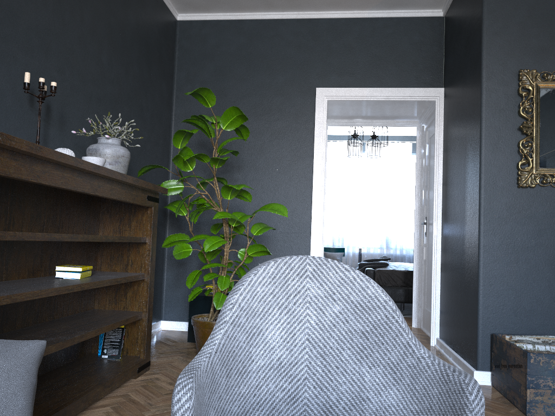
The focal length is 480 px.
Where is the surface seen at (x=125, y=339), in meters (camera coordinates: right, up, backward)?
(-0.97, -0.79, -3.07)

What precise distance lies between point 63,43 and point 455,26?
2.98 m

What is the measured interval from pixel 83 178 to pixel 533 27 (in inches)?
115

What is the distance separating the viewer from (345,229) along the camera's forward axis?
29.0 ft

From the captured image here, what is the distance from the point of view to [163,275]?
14.7 feet

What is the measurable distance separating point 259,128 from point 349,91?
89cm

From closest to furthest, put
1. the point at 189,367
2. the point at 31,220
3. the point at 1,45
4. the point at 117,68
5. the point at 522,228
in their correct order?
the point at 189,367
the point at 1,45
the point at 31,220
the point at 522,228
the point at 117,68

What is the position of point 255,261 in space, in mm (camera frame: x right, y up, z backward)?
(-207, -425, -4413)

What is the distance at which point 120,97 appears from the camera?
348 cm

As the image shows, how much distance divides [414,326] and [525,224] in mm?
2323

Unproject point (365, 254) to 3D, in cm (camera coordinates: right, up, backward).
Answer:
(161, -72, -878)

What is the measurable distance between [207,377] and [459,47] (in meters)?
3.57

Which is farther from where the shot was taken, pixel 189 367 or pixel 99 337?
pixel 99 337

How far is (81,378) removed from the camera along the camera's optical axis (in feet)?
8.27

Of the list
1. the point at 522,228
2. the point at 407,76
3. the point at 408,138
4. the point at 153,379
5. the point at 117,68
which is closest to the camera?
the point at 153,379

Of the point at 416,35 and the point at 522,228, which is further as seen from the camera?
the point at 416,35

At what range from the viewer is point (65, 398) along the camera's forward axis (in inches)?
86.8

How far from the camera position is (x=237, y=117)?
329 cm

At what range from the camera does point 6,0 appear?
2.26 metres

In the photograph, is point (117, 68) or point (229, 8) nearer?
point (117, 68)

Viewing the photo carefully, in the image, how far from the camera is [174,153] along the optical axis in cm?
456

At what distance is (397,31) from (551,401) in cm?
328

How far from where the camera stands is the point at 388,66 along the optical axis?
438cm
